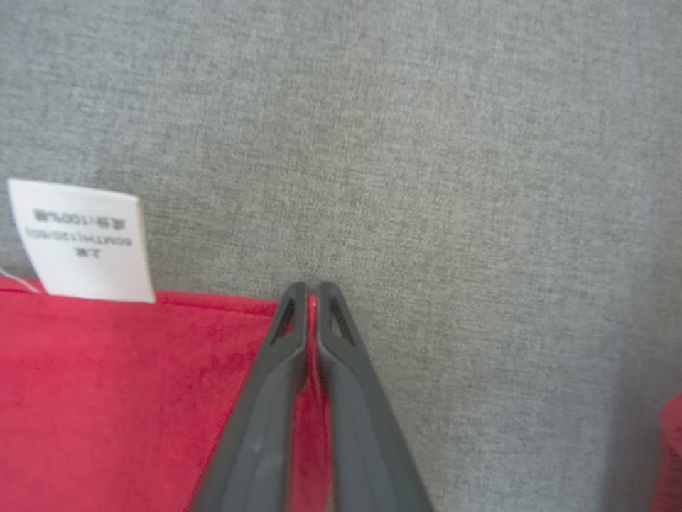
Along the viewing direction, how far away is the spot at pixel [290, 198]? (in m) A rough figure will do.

0.10 m

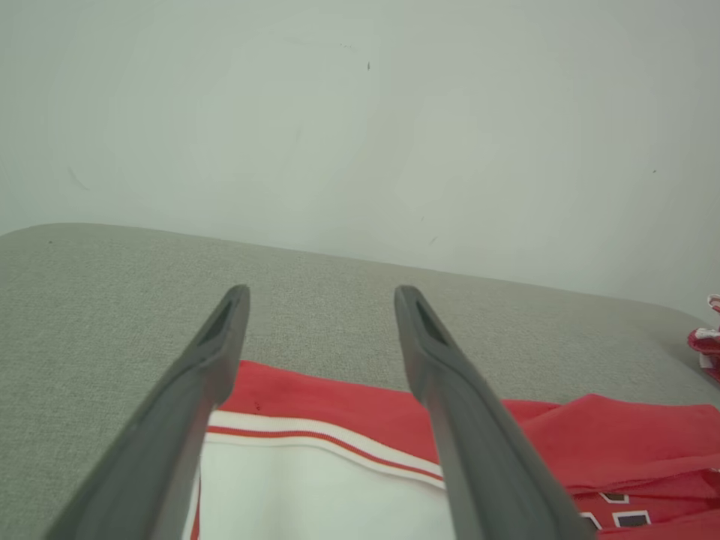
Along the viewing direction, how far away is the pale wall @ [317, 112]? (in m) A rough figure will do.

0.52 m

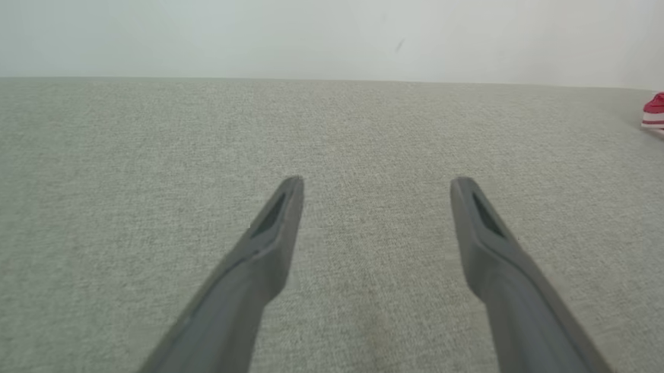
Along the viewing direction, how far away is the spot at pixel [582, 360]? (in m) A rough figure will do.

0.06 m

